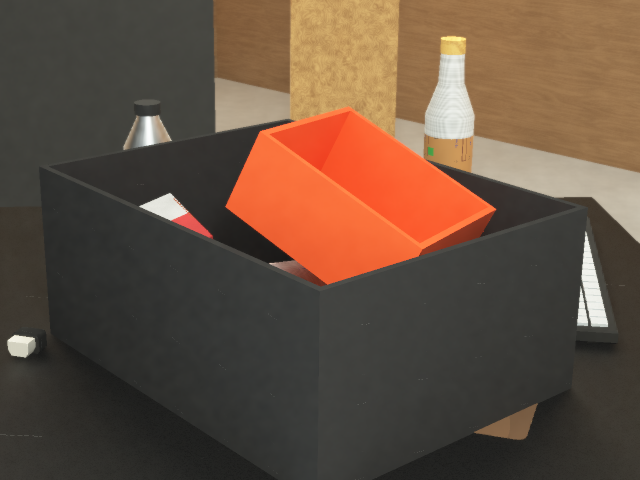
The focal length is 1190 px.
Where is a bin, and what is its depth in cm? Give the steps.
Position in the image: (337, 216)
Opposite edges: (257, 139), (423, 254)
Size in pixels = sqrt((423 - 257)^2 + (254 - 139)^2) = 202 px
Real size: about 16.5 cm
Distance = focal length * real size / size in pixels = 1190 * 16.5 / 202 = 97.2 cm
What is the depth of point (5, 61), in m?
2.28
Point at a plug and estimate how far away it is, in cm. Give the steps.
Position in the image: (27, 341)
Opposite edges: (7, 342), (46, 342)
Size in pixels = 46 - 7 = 39 px
Real size: about 3.6 cm
Distance = focal length * real size / size in pixels = 1190 * 3.6 / 39 = 109.8 cm
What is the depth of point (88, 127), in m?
2.34
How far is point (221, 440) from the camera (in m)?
0.96
